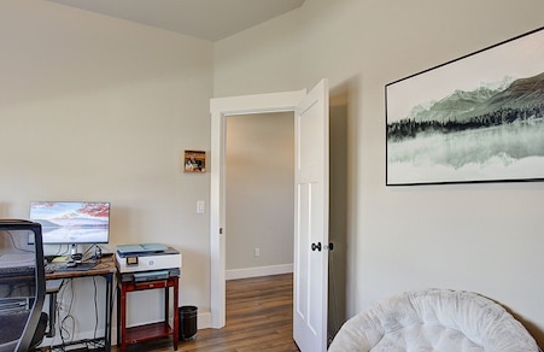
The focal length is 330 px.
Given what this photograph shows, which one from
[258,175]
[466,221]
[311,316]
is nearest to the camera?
[466,221]

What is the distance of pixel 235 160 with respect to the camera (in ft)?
16.7

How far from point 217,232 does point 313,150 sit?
1343mm

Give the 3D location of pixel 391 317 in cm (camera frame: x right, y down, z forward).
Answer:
(60, 72, 162)

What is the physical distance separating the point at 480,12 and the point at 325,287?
5.72 feet

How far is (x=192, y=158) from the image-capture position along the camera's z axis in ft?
10.7

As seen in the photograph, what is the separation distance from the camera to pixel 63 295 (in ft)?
8.85

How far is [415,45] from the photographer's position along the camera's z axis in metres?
1.90

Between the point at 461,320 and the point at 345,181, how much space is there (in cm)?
131

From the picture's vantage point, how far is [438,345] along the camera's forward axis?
1447 mm

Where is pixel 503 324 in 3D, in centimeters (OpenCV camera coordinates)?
(92, 59, 127)

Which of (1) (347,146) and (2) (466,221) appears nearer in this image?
(2) (466,221)

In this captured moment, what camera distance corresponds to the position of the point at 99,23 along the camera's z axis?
2975 mm

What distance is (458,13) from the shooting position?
166 centimetres

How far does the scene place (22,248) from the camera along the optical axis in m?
2.37

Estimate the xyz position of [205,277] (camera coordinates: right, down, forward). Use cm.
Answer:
(-67, 104, 327)

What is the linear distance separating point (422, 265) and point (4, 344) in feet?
7.32

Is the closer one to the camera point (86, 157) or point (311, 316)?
point (311, 316)

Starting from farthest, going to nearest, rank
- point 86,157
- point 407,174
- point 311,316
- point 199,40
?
point 199,40 → point 86,157 → point 311,316 → point 407,174

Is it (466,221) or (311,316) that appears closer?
(466,221)

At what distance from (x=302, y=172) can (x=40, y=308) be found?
1.96 meters

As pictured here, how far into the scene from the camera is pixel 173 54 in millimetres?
3275

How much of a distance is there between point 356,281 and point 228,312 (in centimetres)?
179
